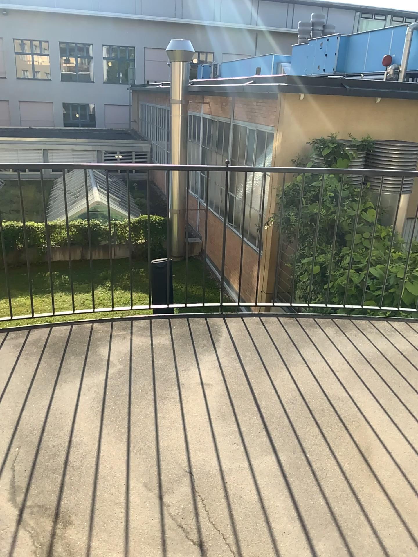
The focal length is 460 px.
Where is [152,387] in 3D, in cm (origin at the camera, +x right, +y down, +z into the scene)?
(-30, 58, 243)

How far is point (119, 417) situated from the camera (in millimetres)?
2188

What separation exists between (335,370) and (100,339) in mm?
1416

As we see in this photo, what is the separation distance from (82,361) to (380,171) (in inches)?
87.6

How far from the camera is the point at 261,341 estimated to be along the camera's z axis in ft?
9.68

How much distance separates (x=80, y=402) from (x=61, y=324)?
0.88 metres

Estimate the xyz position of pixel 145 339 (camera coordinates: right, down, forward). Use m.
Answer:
(-0.40, 0.39, 2.91)

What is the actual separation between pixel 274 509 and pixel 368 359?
4.25ft

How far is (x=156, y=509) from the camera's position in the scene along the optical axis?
172 cm

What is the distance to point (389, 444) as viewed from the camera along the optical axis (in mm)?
2107

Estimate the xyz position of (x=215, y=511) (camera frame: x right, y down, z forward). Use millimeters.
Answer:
(21, 870, 1723)

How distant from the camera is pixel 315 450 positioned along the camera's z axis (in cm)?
205

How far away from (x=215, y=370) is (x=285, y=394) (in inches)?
16.5

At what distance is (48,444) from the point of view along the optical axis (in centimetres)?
201

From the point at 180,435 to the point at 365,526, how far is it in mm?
831

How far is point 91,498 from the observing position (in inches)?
69.3

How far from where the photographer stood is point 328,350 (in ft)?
9.38

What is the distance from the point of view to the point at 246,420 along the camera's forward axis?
2217mm
